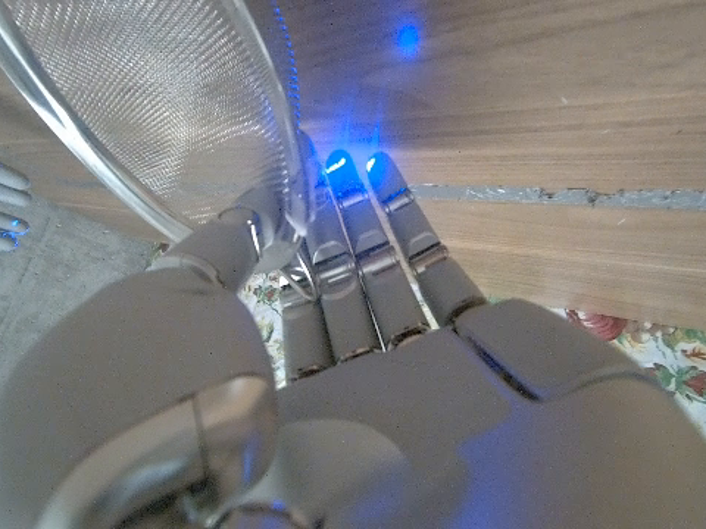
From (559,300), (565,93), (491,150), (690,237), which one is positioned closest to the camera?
(565,93)

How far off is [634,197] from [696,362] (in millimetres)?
292

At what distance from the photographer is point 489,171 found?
207 millimetres

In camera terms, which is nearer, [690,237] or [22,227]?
[690,237]

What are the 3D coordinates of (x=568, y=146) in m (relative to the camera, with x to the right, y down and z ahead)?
(0.111, -0.056, 0.172)

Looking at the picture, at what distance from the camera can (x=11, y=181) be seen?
0.895ft

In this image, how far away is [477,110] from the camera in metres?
0.168

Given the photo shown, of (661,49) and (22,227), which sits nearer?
(661,49)

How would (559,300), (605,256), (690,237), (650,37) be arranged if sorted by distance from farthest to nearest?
(559,300) → (605,256) → (690,237) → (650,37)

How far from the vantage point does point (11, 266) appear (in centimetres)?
63.1

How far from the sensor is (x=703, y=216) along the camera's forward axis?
0.193 meters

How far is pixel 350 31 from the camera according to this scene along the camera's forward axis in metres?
0.146

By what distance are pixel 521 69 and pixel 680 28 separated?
0.156ft

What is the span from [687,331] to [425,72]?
42.7 centimetres

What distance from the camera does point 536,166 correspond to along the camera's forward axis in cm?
19.2

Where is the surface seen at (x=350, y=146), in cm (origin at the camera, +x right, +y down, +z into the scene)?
(-0.2, -7.3, 22.2)

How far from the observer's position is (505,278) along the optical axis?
1.233 feet

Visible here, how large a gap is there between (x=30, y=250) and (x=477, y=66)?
2.848 ft

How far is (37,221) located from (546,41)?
0.890m

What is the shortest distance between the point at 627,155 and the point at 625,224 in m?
0.072

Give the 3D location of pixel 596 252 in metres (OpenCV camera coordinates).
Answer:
(0.192, -0.009, 0.263)

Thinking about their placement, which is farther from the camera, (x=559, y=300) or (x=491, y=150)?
(x=559, y=300)

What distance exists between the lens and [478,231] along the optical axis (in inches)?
11.29
